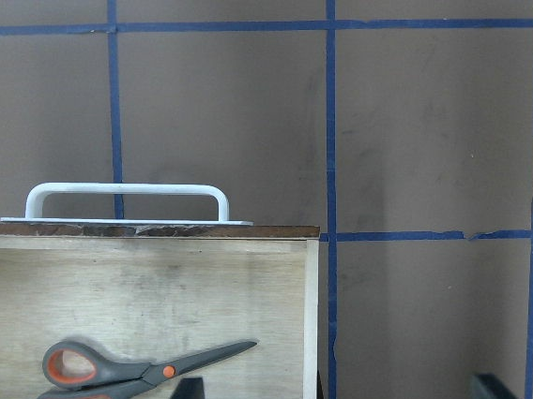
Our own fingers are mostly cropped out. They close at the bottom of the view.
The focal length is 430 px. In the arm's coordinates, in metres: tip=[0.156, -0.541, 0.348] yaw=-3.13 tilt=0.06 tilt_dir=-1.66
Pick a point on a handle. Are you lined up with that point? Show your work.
Handle: pixel (72, 365)
Spot straight below the gripper: (315, 287)
Gap right in the picture ≈ -0.220 m
Gap up in the picture ≈ -0.070 m
Picture right, in the arm's axes = (cos(yaw), sin(yaw)) = (cos(-3.13), sin(-3.13)) = (-1.000, -0.012)
Picture up, in the arm's axes = (-sin(yaw), cos(yaw)) = (0.012, -1.000)
Move = gap right * picture right + gap up * picture up = -0.220 * (-1.000, -0.012) + (-0.070) * (0.012, -1.000) = (0.219, 0.073) m
New position = tip + move = (0.156, -0.541) + (0.219, 0.073) = (0.375, -0.468) m
Distance to move = sqrt(0.219^2 + 0.073^2) = 0.231 m
Lined up (within 0.02 m)? 0.231 >= 0.02, so no
